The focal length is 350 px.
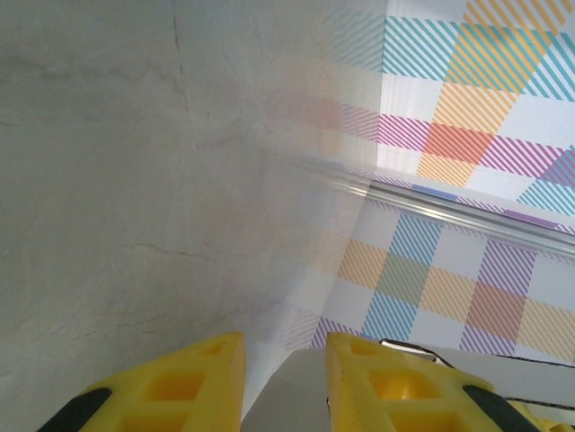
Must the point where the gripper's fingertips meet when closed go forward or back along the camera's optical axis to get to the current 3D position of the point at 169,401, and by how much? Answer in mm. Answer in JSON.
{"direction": "back", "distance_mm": 34}

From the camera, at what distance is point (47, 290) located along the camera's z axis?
9.9 cm

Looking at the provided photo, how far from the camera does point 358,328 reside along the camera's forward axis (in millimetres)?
700

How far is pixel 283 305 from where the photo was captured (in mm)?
361

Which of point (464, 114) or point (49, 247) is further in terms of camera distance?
point (464, 114)

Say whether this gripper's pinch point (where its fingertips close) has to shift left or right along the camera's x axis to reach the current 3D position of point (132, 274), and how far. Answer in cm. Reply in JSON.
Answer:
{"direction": "left", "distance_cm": 5.7}

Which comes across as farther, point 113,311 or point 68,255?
point 113,311

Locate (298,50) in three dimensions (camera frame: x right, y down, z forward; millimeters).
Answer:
(10, -97, 205)

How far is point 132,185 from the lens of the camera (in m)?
0.117

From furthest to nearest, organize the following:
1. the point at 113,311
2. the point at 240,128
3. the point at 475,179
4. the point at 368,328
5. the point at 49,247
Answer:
the point at 368,328
the point at 475,179
the point at 240,128
the point at 113,311
the point at 49,247

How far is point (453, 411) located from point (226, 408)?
0.132 ft

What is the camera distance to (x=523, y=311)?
0.653 metres

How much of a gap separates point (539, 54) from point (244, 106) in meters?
0.362

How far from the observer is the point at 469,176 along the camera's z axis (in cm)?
61.7

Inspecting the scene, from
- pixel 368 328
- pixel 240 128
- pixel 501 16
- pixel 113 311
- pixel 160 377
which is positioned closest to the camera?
pixel 160 377

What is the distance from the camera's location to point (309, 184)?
310 millimetres

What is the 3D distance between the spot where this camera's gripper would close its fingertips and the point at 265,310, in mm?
219

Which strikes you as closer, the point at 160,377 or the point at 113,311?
the point at 160,377

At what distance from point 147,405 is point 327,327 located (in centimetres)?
69.0

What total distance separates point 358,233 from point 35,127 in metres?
0.720

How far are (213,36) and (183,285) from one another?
10.8 cm

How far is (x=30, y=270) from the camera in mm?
93

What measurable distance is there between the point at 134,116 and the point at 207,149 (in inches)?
1.74

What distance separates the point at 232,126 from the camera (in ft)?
0.537

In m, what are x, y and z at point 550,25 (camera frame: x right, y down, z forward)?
(0.254, -0.181, 0.332)

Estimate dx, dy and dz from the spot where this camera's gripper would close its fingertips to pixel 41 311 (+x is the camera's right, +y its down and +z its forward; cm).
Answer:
(-6.9, -0.8, 0.7)

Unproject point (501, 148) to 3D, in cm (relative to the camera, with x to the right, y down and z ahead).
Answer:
(32.4, -10.2, 51.6)
